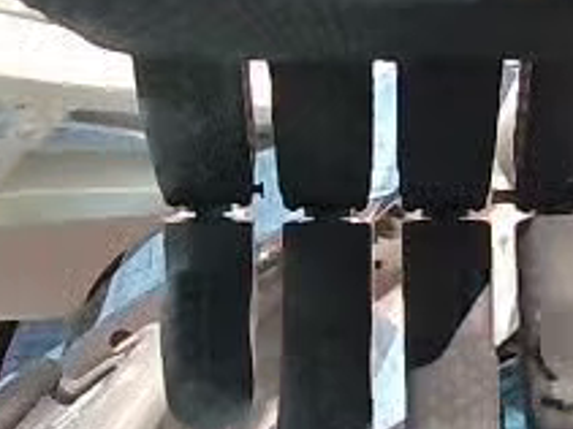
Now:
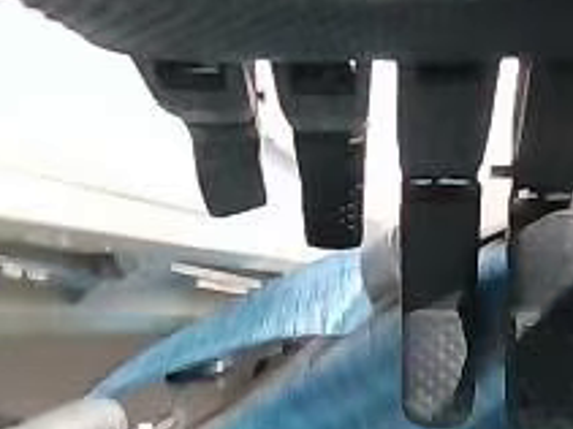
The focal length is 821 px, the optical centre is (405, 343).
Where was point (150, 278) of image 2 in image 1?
hidden
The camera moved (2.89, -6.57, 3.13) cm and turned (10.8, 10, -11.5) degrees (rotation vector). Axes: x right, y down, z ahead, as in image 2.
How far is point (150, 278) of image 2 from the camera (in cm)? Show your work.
In image 1: hidden, so can't triangulate
Depth by eye ≈ 40.3 cm
